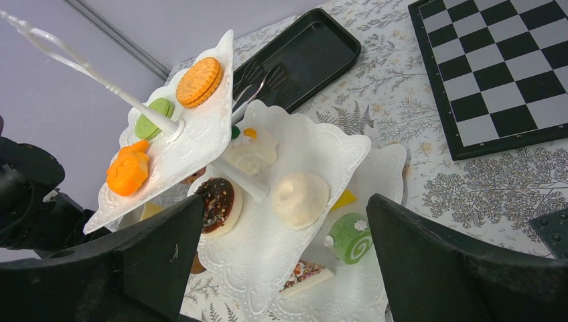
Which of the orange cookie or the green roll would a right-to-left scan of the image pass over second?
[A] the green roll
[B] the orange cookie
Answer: [B] the orange cookie
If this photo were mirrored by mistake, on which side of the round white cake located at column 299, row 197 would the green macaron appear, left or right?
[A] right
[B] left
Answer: [A] right
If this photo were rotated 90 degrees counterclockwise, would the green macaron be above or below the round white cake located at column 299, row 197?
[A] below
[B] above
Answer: [A] below
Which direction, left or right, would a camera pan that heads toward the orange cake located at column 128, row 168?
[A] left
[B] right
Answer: [A] left
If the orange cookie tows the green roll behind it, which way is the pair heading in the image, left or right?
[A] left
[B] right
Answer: [A] left
